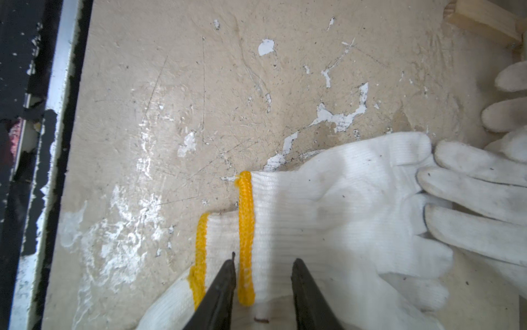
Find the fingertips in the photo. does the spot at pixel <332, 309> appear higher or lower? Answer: lower
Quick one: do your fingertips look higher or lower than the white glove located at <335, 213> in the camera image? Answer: lower
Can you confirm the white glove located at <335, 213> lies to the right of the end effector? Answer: yes
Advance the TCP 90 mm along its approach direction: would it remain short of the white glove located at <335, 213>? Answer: no
